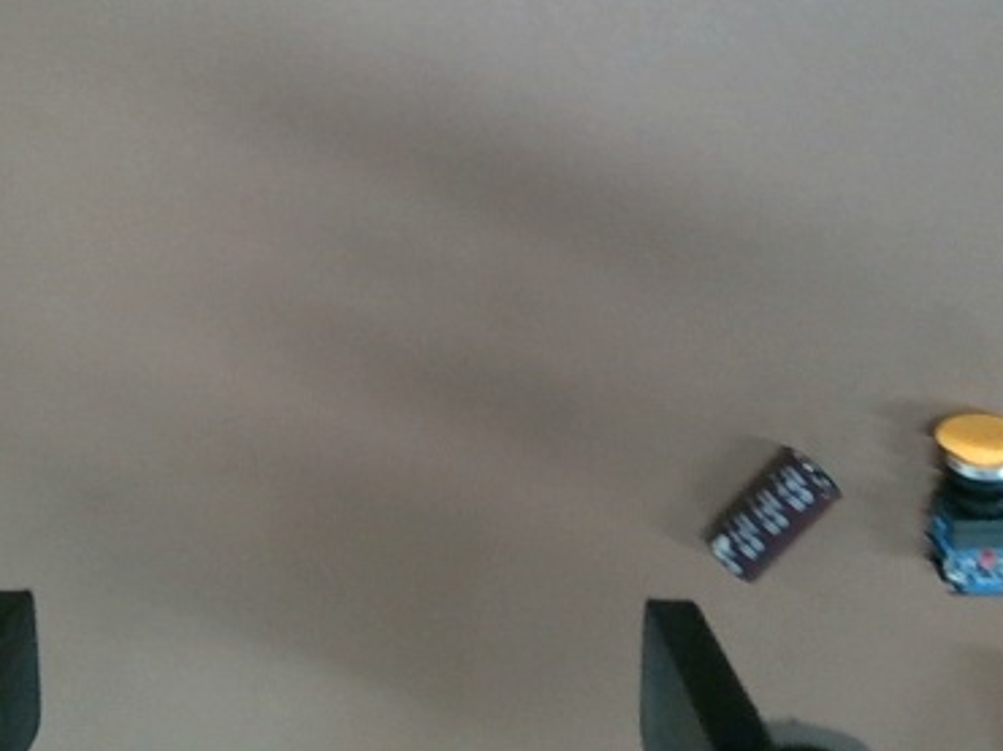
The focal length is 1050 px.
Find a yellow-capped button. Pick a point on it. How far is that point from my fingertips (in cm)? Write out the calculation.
Where the fingertips would meet: at (349, 627), depth ≈ 16.4 cm
Yellow-capped button: at (979, 500), depth ≈ 47.4 cm
Forward = object depth - fingertip depth = 47.4 - 16.4 = 31.0 cm
Right of the fingertips ≈ 26.6 cm
Down from the fingertips ≈ 5.6 cm
Total distance = √(forward² + right² + down²) = √(31.0² + 26.6² + 5.6²) = 41.2 cm
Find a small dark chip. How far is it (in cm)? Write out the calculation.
Position in the image: (773, 511)
Edge pixels: (721, 560), (817, 464)
Size in the image = √((817 - 721)² + (560 - 464)²) = 136 px
Actual size ≈ 6.4 cm
Depth = focal length × actual size / size in the image = 1050 × 6.4 / 136 = 49.4 cm
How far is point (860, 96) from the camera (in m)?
0.462
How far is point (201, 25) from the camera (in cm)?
48.8
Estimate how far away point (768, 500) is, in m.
0.491
